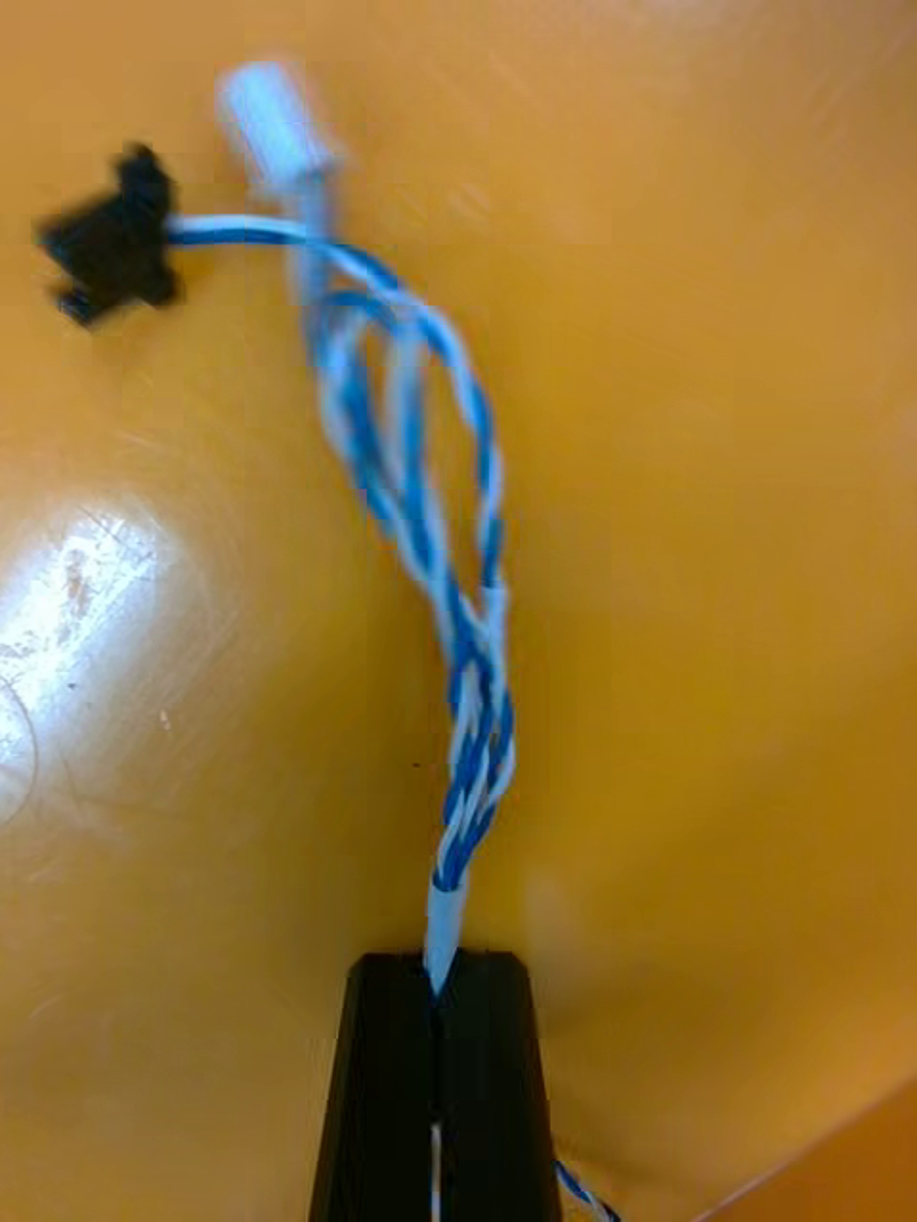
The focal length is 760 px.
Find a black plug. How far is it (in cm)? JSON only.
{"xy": [109, 243], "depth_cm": 6.5}
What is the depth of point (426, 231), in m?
0.069
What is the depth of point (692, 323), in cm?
7.0
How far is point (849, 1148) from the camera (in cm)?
10.5
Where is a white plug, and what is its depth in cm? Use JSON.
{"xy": [266, 105], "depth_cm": 6.4}
